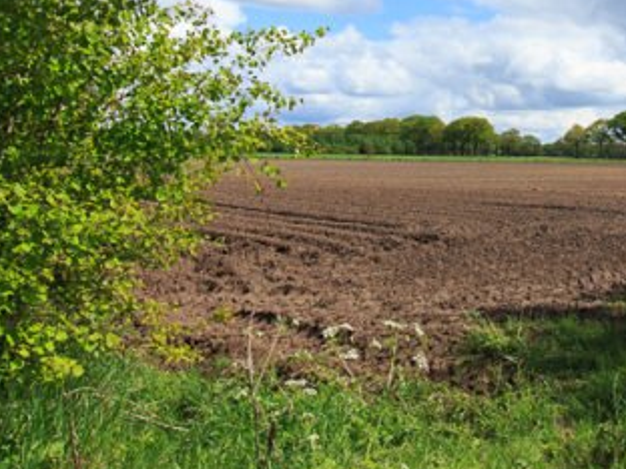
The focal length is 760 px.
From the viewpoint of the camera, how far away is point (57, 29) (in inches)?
172

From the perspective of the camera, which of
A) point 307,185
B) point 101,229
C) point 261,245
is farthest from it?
point 307,185

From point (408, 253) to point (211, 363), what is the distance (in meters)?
8.16

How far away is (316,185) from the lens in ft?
127

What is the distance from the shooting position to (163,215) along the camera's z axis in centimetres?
545

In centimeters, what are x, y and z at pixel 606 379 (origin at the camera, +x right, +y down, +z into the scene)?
(258, 127, 655)

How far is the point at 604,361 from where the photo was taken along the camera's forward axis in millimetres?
7002

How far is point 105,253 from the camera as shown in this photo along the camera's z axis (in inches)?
198

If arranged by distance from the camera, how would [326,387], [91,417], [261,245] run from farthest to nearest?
[261,245], [326,387], [91,417]

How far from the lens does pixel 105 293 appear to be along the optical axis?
17.4 feet

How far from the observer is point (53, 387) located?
18.4 ft

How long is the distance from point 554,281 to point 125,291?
7604 mm

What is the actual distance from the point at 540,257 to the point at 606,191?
2305 centimetres

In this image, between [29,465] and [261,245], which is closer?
[29,465]

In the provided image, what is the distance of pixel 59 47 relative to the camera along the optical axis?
14.2 feet

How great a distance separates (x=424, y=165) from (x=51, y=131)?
240 ft

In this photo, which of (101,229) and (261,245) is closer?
(101,229)

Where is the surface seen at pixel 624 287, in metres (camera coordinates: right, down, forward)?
(4.35, 0.77, 10.19)

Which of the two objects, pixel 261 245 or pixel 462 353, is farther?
pixel 261 245

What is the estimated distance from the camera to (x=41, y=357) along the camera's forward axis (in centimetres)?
454

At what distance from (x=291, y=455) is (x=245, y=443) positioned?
0.40 meters

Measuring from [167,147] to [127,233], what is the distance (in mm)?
522

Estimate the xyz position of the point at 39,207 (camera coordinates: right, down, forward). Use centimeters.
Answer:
(-127, -17, 413)
